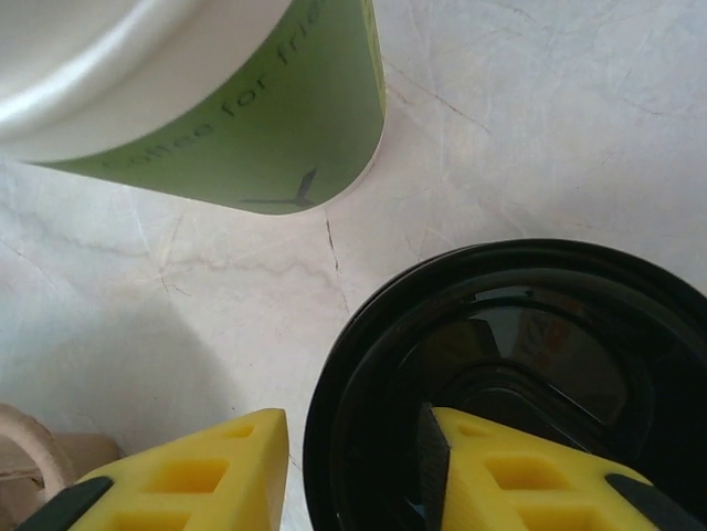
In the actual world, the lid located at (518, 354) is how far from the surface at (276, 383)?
8.1 centimeters

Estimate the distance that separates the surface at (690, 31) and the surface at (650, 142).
3.3 centimeters

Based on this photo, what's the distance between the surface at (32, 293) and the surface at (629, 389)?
21.8 centimeters

